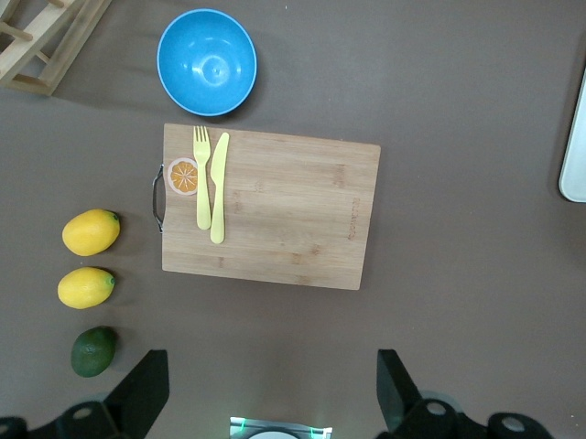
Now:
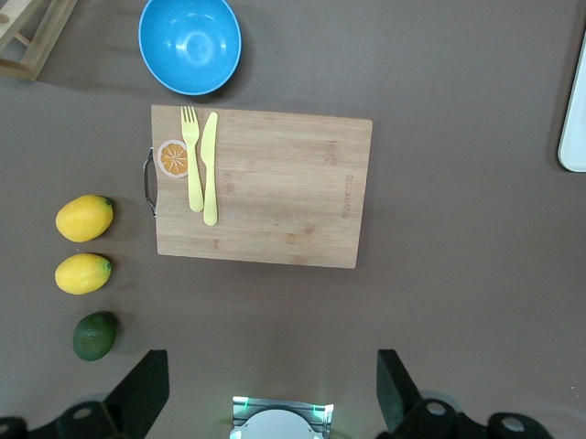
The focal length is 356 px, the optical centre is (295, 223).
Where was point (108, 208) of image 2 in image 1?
[115, 223]
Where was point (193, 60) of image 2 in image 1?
[208, 82]
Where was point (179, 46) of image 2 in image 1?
[194, 68]
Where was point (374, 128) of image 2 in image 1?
[381, 153]
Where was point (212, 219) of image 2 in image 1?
[219, 237]
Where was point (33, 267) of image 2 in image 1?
[35, 279]
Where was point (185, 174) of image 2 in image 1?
[194, 191]
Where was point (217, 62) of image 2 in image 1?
[232, 85]
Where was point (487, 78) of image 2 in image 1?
[492, 109]
